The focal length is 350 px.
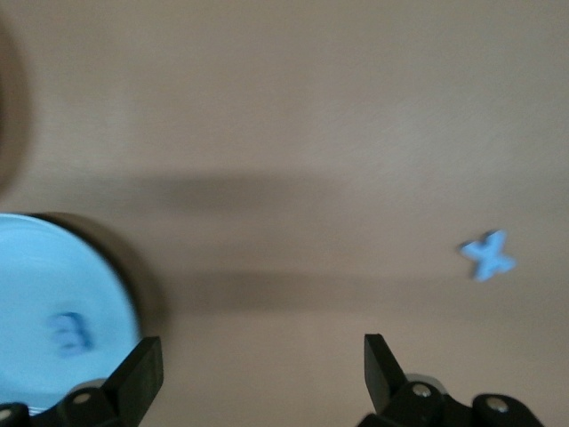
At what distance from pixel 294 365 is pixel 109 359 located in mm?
154

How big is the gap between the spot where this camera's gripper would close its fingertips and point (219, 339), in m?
0.138

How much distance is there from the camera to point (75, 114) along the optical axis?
270 mm

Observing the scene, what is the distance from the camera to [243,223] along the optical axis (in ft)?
0.895

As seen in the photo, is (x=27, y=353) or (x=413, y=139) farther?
(x=27, y=353)

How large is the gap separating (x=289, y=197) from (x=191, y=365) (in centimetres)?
16.6

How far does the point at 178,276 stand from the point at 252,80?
166mm

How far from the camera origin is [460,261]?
0.873ft

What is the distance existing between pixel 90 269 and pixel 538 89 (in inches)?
14.37

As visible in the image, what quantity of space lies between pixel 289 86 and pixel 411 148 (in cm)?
10.2

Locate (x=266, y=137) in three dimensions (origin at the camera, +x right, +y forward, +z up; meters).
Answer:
(-0.015, 0.264, 0.059)

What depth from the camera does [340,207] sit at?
26.7 cm

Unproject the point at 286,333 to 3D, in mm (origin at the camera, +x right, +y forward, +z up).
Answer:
(0, 282, -97)

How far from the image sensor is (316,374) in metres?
0.285

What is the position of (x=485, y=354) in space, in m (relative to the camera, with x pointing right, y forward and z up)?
(0.160, 0.274, -0.112)

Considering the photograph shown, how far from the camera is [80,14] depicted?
0.855ft

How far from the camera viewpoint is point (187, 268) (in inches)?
11.02

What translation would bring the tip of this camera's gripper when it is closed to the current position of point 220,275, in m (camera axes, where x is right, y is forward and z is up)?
(-0.043, 0.115, 0.011)

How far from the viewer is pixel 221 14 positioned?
0.254 meters

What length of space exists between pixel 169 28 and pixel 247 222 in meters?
0.159

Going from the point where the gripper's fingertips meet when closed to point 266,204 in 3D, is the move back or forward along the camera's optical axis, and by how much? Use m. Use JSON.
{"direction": "forward", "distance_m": 0.106}

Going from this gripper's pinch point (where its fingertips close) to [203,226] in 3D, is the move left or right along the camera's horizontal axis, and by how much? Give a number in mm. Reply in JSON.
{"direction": "left", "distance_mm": 56}

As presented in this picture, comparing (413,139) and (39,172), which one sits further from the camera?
(39,172)

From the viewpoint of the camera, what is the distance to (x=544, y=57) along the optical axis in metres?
0.244
